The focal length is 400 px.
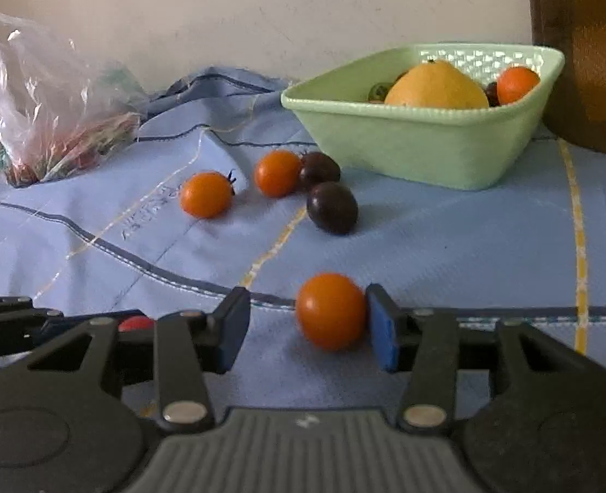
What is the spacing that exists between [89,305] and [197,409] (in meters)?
0.200

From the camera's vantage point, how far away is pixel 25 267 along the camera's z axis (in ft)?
0.924

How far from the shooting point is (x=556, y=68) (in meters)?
0.202

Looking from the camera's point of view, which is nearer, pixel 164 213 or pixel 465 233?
pixel 465 233

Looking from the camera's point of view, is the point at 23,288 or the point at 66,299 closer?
the point at 66,299

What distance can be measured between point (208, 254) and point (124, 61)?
1.357 feet

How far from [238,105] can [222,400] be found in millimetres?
348

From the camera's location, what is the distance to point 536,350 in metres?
0.078

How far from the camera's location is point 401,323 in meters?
0.103

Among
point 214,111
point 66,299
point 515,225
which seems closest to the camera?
point 515,225

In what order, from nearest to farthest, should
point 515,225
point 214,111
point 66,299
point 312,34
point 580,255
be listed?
1. point 580,255
2. point 515,225
3. point 66,299
4. point 312,34
5. point 214,111

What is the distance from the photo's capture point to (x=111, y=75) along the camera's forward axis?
434 mm

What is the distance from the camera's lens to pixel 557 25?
0.260 m

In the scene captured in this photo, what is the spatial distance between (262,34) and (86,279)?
0.312 m

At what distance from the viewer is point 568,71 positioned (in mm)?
272

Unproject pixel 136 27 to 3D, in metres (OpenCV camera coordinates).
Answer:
(-0.218, -0.278, 0.444)

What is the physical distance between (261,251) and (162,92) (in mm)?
379

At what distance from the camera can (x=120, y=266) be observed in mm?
248

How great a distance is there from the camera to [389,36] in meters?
0.351

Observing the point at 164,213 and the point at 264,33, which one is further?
the point at 264,33

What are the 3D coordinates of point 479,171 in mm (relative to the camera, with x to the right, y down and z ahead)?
(95, -38, 202)

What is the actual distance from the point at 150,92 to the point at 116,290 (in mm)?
369

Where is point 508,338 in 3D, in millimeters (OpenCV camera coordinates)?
(45, 21, 81)
